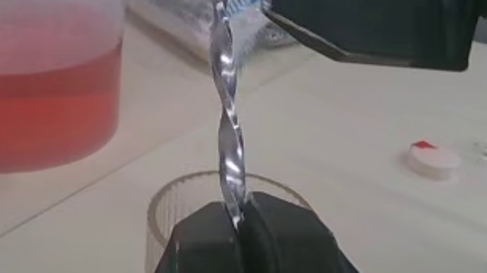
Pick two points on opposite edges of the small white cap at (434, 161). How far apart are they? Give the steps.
Real size: about 3.5 cm
Opposite edges: (409, 153), (457, 169)
Size in pixels = sqrt((457 - 409)^2 + (169 - 153)^2) = 51 px
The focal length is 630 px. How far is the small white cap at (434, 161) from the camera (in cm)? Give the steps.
Depth = focal length * real size / size in pixels = 630 * 3.5 / 51 = 43.2 cm
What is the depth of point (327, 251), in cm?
7.2
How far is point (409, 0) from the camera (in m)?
0.195
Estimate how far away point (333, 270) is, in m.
0.069
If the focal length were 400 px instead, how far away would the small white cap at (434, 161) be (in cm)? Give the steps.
Depth = focal length * real size / size in pixels = 400 * 3.5 / 51 = 27.5 cm
